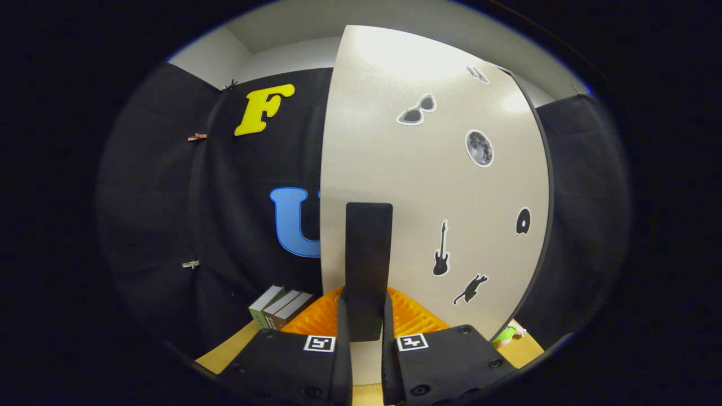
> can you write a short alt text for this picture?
a fisheye view of a robot gripper in front of a pale panel with stickers and a black bar on it.
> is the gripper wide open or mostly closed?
mostly closed, with a small gap
> Pick the farther one: the surface at (250, 206) or the surface at (393, 151).
The surface at (250, 206).
> Need depth of the white cabinet door at (429, 185) from the camera. No need to be exact.
14 cm.
> Ranking the surface at (228, 216) and the surface at (395, 83) by distance from the camera, which comes out farther?
The surface at (228, 216).
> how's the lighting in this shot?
bright, with some glare
